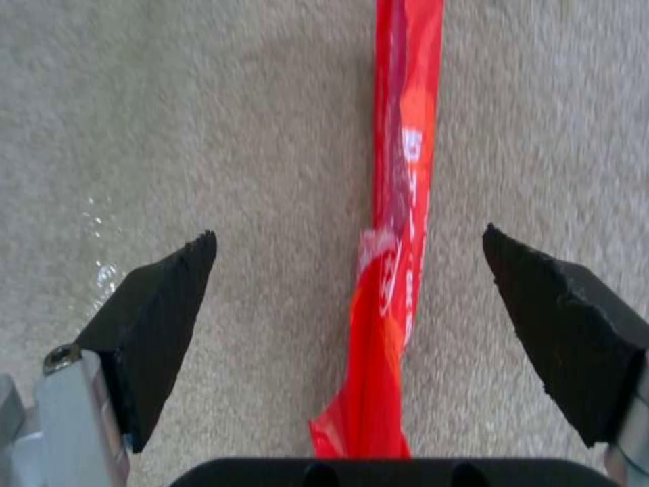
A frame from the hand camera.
the point at (33,90) depth (from camera): 21 cm.
distance from the point at (333,154) to the point at (67,365): 16 cm.
range to the point at (245,147): 20 cm.
line length the point at (245,147) to the point at (506,203): 16 cm.
